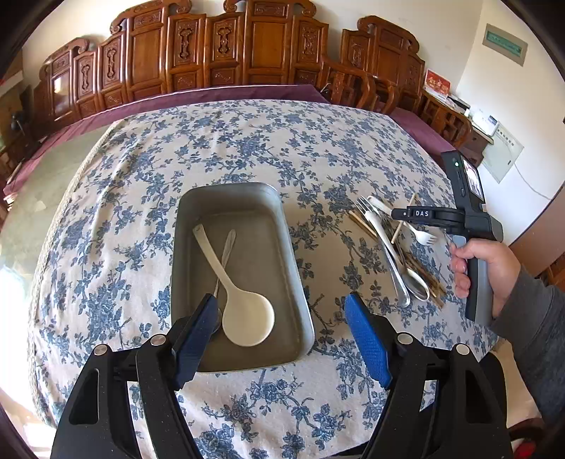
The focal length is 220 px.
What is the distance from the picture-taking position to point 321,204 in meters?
0.34

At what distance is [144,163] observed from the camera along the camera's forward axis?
0.35 meters

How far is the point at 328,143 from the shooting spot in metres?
0.45

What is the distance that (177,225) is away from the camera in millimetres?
220

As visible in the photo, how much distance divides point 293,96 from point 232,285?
1037 millimetres

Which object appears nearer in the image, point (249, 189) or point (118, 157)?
point (249, 189)

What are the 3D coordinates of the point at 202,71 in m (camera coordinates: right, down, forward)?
(-0.447, -0.943, 0.881)

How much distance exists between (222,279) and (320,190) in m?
0.22

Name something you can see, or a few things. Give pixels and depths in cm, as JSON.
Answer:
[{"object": "grey metal tray", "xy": [184, 247], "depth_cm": 24.1}, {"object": "white ladle spoon", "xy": [247, 314], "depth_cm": 21.0}, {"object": "metal spoon", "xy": [226, 254], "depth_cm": 26.5}]

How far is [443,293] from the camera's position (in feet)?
0.88

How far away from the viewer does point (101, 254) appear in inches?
9.29

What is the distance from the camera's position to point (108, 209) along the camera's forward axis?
0.919 feet

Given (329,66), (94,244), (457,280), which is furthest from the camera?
(329,66)

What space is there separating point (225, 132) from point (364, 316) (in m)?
0.47

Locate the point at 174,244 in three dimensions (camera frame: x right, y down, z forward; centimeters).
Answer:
(-11.0, 0.4, 20.3)

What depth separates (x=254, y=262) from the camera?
26.4 cm

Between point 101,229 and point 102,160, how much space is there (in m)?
0.23

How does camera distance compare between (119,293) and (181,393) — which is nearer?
(181,393)
